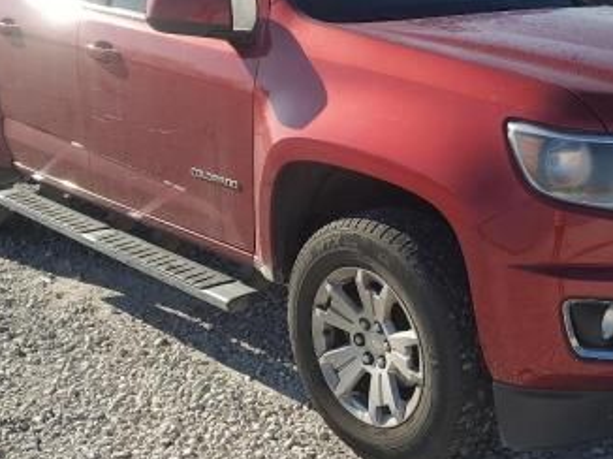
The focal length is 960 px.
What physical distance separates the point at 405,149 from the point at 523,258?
47 centimetres

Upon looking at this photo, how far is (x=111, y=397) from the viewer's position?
3.81 m

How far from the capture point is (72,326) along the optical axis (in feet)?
14.8

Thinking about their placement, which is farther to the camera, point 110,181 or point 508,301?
point 110,181

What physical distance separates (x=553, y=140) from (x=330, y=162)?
779 millimetres

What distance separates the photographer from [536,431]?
2.72 meters

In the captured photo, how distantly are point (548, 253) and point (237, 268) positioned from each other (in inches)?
84.0

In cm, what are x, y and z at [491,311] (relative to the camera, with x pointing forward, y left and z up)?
(266, -52, -23)

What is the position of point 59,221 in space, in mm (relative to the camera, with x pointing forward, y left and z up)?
(4550, 1132, 45)

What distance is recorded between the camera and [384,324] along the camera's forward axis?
9.94ft

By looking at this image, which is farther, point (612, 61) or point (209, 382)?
point (209, 382)

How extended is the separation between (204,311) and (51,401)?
3.20 feet

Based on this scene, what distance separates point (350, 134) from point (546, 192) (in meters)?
0.68

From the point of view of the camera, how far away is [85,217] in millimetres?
4633

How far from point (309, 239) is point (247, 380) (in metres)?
0.85

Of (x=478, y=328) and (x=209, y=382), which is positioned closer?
(x=478, y=328)

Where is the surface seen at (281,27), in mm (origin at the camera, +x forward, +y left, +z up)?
(3255, 88, 692)

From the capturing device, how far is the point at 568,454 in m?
3.27

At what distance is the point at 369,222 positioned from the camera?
296cm

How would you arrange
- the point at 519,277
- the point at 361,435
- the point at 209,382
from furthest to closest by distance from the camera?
the point at 209,382 → the point at 361,435 → the point at 519,277

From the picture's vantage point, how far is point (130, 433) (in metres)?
3.54

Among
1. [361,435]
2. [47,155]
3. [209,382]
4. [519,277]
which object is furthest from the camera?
[47,155]

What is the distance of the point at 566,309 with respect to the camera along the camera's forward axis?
8.40 feet
